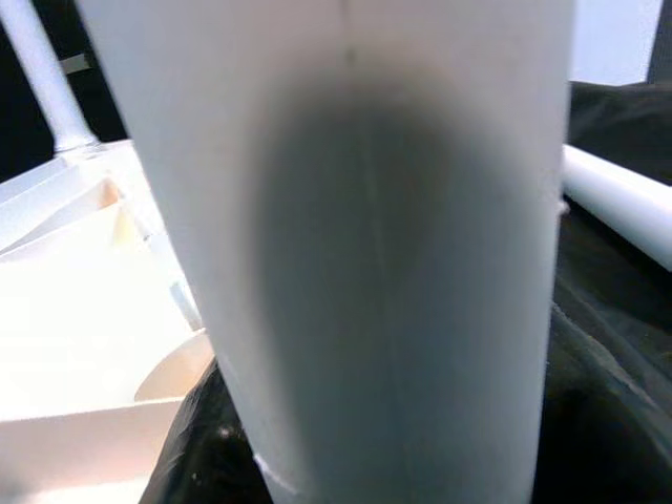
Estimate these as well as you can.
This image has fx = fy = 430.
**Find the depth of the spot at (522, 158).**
5.3cm

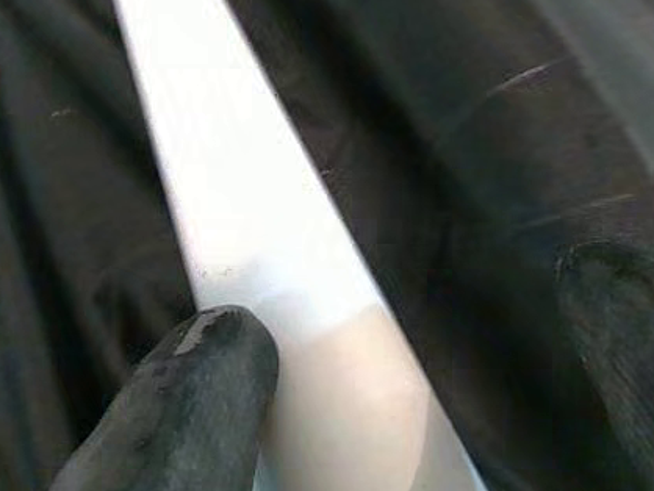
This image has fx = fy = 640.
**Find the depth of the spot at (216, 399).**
7.5cm

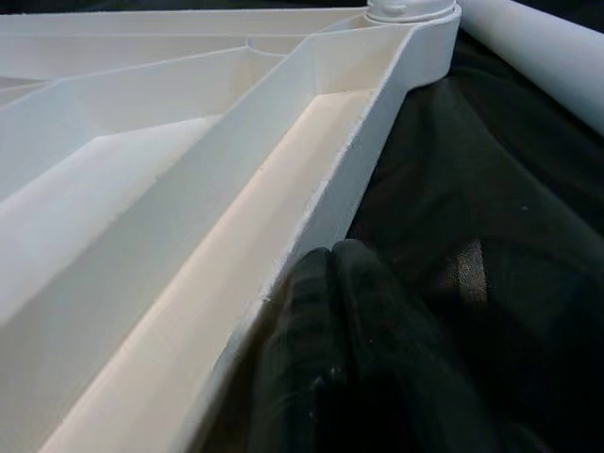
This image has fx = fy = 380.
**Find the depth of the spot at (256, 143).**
16.9cm

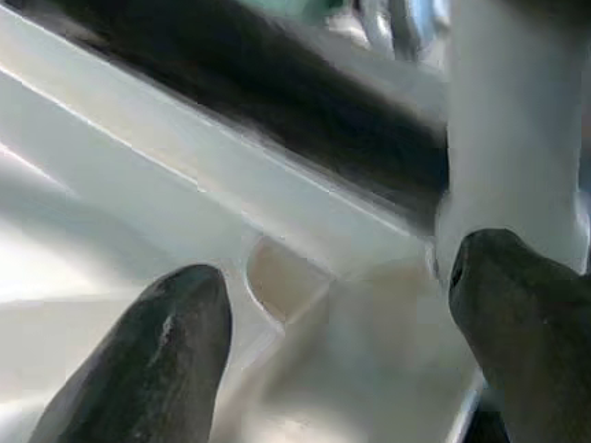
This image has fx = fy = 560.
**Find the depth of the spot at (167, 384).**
6.6cm

